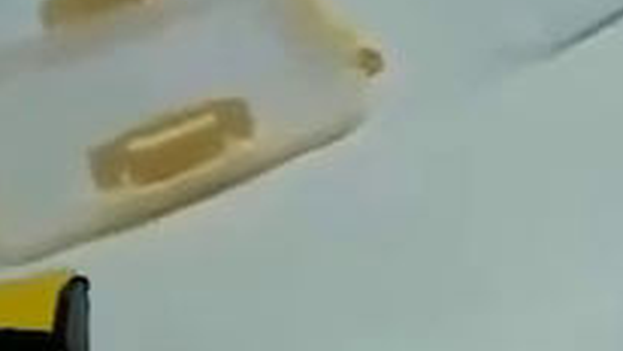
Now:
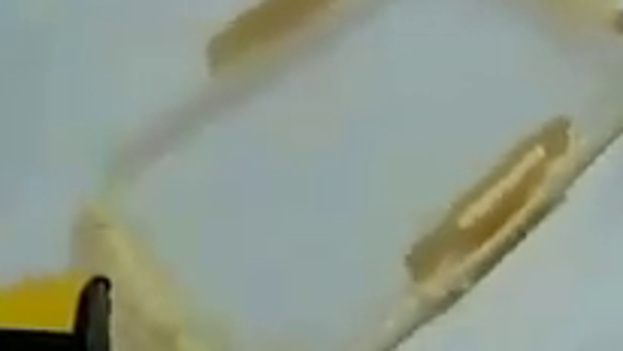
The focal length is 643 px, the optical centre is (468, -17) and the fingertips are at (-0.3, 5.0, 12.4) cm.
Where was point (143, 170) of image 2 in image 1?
out of view
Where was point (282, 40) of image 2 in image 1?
[100, 18]
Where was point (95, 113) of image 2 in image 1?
out of view
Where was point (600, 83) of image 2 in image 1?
[325, 103]
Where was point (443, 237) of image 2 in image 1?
[115, 155]
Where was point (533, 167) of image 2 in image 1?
[205, 131]
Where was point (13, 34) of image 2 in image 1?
out of view
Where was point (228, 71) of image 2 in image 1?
[58, 31]
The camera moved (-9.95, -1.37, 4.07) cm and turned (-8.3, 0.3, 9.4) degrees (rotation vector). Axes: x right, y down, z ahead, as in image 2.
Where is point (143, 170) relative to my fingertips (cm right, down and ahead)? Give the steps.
Same point in image 1: out of view, so can't triangulate
Depth by eye ≈ 18.8 cm
Right of the camera ≈ -10.8 cm
Down from the camera ≈ 6.2 cm
Offset = (right, down, depth) − fingertips = (-10.8, 6.2, 18.8) − (-0.3, 5.0, 12.4) = (-10.5, 1.2, 6.4) cm
Between the fingers? no
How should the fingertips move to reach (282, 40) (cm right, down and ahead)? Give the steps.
Same point in image 1: (100, 18)
Lens distortion: too large to triangulate
Depth by eye ≈ 21.5 cm
Right of the camera ≈ -6.4 cm
Down from the camera ≈ 2.0 cm
Offset = (right, down, depth) − fingertips = (-6.4, 2.0, 21.5) − (-0.3, 5.0, 12.4) = (-6.1, -3.0, 9.1) cm
Between the fingers? no
